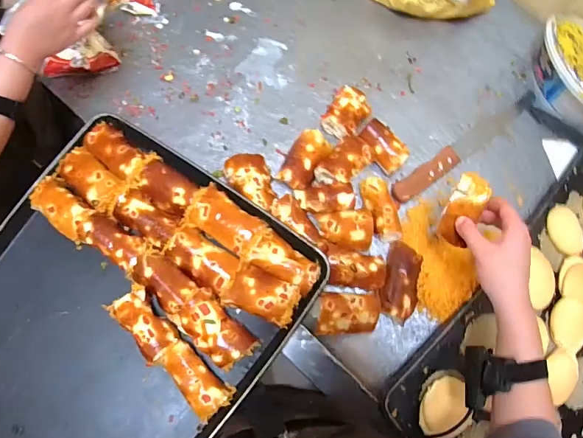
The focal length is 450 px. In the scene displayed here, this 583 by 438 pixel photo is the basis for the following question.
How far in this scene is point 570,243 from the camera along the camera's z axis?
62.8cm

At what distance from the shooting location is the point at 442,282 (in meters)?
0.58

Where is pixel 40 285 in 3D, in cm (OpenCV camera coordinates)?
(-33.5, 8.8, 53.8)

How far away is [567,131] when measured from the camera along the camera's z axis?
710mm

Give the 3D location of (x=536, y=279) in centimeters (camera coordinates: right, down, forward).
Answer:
(38.2, 8.3, 61.9)

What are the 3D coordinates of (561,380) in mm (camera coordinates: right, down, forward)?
(424, 225, 567)

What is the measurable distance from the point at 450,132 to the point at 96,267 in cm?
56.4

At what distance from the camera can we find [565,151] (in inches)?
27.32

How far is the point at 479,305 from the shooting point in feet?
1.92

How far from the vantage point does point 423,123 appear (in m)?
0.68

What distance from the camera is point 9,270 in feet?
1.76

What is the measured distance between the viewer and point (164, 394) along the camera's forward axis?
510 millimetres

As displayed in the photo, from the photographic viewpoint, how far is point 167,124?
0.65 meters
